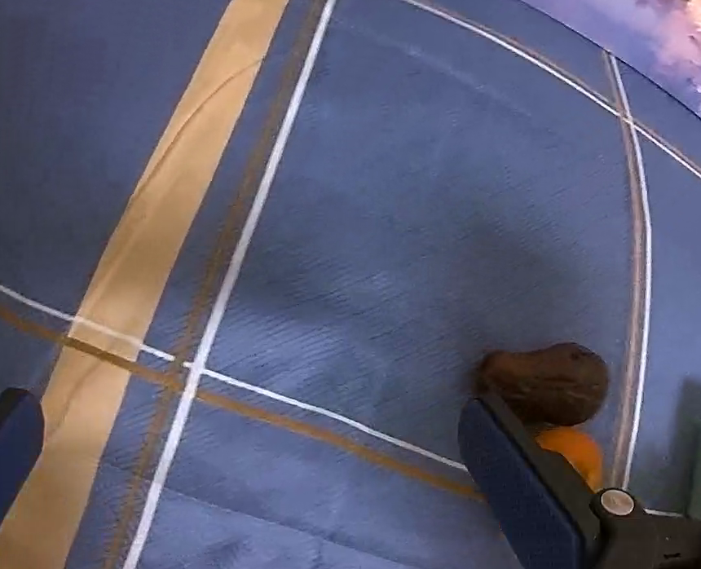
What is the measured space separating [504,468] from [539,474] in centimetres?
1.1

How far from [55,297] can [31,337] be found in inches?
0.66

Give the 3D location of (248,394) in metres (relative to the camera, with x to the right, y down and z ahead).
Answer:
(-0.033, 0.037, 0.162)

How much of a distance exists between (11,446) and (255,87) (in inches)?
6.76

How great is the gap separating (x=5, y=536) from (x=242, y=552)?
8.0 centimetres

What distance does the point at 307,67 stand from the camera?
212 millimetres

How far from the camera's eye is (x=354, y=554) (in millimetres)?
156

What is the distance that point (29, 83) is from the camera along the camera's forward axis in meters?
0.169

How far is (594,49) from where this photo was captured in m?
0.302

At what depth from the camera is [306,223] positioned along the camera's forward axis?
18.7cm

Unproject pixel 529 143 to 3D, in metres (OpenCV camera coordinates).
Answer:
(0.094, -0.069, 0.239)

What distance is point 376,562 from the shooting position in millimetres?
158

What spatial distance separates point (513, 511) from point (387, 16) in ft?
0.785

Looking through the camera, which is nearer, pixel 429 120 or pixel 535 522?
pixel 535 522

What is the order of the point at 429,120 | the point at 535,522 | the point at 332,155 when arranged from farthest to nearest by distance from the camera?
the point at 429,120 > the point at 332,155 > the point at 535,522

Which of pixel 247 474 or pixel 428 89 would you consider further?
pixel 428 89

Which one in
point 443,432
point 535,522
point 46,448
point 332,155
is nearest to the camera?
point 535,522

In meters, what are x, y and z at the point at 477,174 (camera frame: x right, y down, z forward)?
(0.059, -0.048, 0.221)

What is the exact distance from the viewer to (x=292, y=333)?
6.80 inches

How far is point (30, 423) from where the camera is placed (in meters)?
0.088

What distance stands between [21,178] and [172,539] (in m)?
0.143

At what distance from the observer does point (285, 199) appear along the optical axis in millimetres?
188

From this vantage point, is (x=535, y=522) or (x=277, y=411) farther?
(x=277, y=411)
